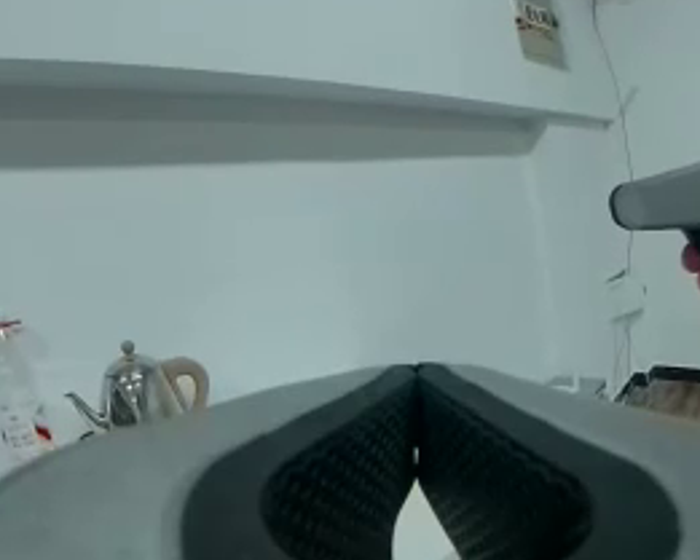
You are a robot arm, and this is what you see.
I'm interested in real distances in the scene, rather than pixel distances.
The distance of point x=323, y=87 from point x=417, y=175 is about 0.431 metres.
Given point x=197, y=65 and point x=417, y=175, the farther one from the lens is point x=417, y=175.
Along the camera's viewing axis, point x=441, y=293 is 1.228 metres out.
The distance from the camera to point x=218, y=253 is 0.872 metres.
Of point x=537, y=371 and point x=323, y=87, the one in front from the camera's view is point x=323, y=87.
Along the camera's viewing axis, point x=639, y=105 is 1.596 metres out.
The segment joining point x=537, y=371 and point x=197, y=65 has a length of 1.533 metres.
